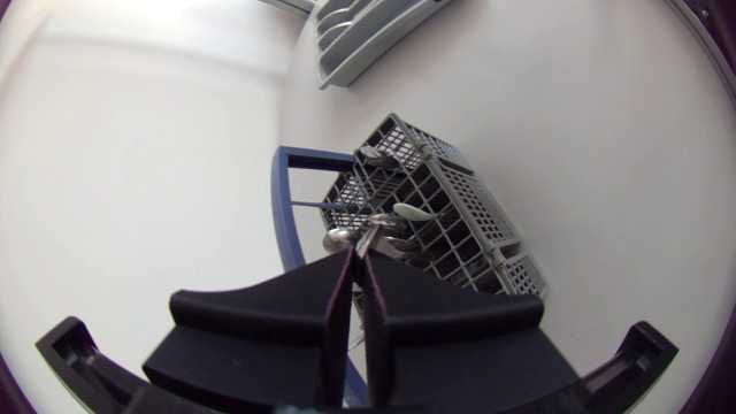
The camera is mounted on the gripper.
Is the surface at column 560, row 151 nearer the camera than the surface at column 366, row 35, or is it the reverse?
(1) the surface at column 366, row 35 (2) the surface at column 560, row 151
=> 2
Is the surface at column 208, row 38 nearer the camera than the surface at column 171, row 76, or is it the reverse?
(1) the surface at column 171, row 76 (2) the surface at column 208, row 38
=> 1
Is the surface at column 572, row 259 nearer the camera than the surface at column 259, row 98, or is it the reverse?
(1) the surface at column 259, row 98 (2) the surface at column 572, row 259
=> 2
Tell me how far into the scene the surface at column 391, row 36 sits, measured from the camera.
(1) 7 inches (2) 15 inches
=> 2
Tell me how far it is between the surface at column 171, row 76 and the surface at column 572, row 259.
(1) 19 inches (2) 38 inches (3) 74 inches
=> 2
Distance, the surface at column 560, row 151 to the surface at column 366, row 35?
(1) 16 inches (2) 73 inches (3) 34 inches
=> 1
